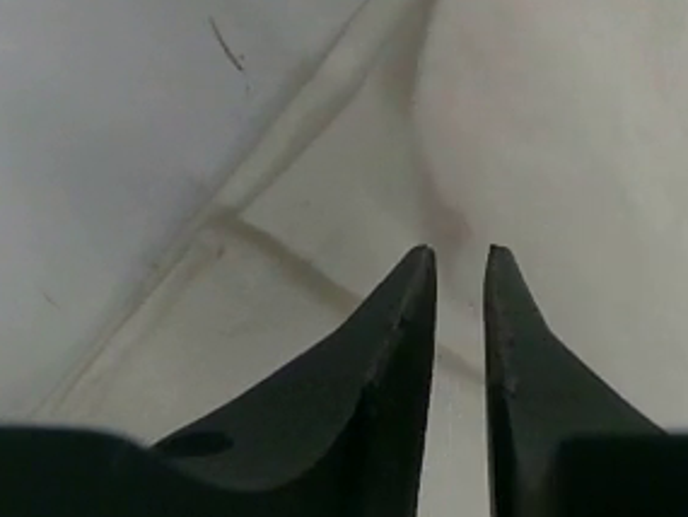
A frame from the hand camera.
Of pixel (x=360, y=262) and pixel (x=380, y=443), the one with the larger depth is pixel (x=360, y=262).
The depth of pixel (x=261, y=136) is 217 millimeters.
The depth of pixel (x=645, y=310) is 264 millimeters.
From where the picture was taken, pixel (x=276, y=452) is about 76 millimeters away.
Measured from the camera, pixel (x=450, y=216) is 236 millimeters away.
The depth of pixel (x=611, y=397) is 92 millimeters.
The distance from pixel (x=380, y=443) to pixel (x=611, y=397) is 23 millimeters.
